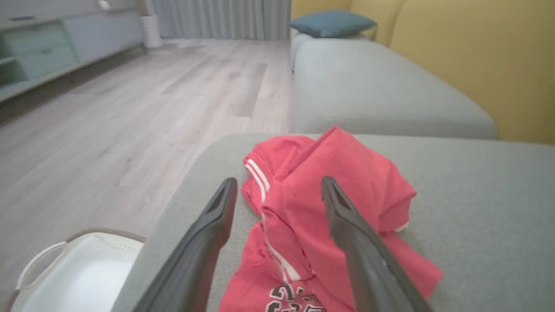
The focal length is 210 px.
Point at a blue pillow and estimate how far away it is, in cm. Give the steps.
Location: (334, 24)
Opposite edges: (289, 24), (375, 24)
Span in pixels = 375 - 289 = 86 px
Actual span ≈ 63.2 cm
Distance = focal length × actual span / span in pixels = 210 × 63.2 / 86 = 154.3 cm
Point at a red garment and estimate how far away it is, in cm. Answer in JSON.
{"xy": [289, 277], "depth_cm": 19.5}
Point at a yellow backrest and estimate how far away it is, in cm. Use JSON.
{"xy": [480, 41], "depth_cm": 70.1}
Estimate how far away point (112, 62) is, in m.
2.262
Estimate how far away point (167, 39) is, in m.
3.334
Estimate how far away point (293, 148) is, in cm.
27.8
